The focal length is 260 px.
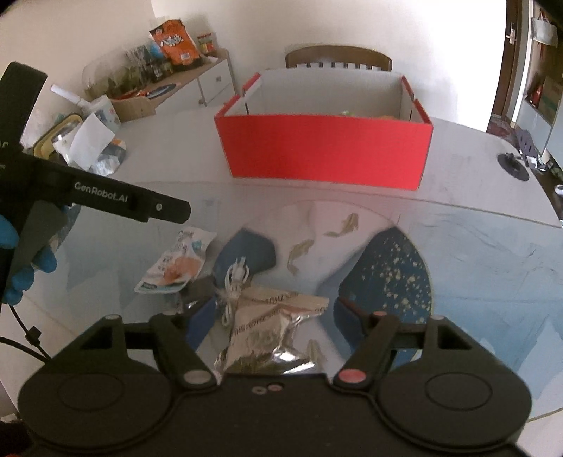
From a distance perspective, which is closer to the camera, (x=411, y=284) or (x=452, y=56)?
(x=411, y=284)

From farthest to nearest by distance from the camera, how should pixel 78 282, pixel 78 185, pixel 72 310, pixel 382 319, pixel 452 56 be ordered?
pixel 452 56 → pixel 78 282 → pixel 72 310 → pixel 78 185 → pixel 382 319

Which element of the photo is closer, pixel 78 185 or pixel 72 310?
pixel 78 185

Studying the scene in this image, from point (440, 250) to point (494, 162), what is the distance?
289 millimetres

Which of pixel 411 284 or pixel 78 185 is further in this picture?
pixel 411 284

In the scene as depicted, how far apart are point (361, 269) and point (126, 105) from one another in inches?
32.46

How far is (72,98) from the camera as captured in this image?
1.645ft

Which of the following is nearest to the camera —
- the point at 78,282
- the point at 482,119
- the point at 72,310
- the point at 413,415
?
the point at 413,415

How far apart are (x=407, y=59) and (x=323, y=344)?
1.182 m

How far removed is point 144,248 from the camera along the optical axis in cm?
33.6

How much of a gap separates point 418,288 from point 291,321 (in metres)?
0.147

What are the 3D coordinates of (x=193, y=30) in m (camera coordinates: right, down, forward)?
(-0.398, -1.017, 0.914)

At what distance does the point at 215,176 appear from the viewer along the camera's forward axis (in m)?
0.410

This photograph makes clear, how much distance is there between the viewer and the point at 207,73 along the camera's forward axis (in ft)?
2.924

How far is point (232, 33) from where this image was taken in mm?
918

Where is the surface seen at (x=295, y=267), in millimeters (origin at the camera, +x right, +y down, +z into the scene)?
(22, 29, 285)

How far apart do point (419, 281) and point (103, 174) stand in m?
0.620

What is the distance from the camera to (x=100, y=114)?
0.588 meters

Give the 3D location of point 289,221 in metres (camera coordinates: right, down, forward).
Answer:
(0.017, -0.024, 0.328)

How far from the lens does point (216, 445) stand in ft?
0.119

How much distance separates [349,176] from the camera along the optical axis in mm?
346

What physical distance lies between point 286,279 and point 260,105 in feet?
1.171

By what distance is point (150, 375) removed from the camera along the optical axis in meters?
0.053
